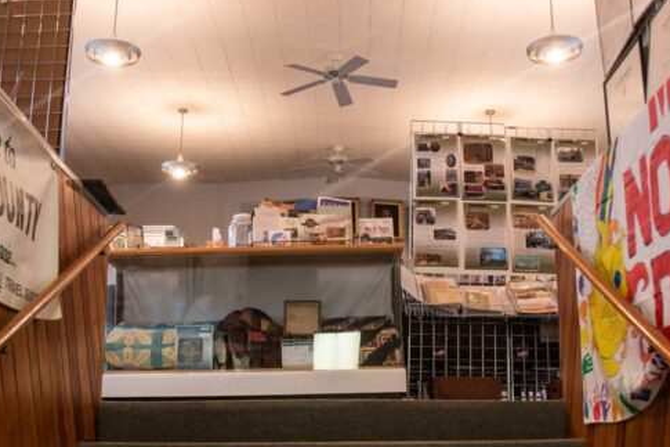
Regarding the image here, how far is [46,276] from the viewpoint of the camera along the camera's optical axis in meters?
2.83

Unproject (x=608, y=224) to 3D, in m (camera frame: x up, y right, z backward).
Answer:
(0.00, 0.95, -2.79)

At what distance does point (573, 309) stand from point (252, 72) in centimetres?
502

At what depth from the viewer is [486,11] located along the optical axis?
652 centimetres

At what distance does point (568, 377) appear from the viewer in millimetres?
3458

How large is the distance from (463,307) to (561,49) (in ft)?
7.09

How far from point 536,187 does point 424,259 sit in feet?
4.59

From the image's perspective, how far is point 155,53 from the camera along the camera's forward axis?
286 inches

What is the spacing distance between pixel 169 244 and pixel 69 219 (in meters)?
3.06

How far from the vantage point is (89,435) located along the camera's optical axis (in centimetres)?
335

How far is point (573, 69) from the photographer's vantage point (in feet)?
25.6

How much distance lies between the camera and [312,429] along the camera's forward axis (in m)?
3.45

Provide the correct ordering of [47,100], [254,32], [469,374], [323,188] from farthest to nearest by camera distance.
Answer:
[323,188] > [254,32] > [469,374] > [47,100]

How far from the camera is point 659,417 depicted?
2.42 meters

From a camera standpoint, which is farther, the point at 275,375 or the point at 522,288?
the point at 522,288

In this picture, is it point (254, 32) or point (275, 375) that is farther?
point (254, 32)

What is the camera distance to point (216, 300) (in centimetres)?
489

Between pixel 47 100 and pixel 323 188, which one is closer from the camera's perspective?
pixel 47 100

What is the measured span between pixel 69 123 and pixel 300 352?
219 inches

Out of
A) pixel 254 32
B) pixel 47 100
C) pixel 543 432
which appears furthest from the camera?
pixel 254 32

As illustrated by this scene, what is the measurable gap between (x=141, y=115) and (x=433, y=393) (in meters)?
5.20

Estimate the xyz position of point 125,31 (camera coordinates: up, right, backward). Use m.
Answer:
(1.64, -1.79, -6.84)

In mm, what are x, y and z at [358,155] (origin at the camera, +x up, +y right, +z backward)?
(879, 305, -10425)
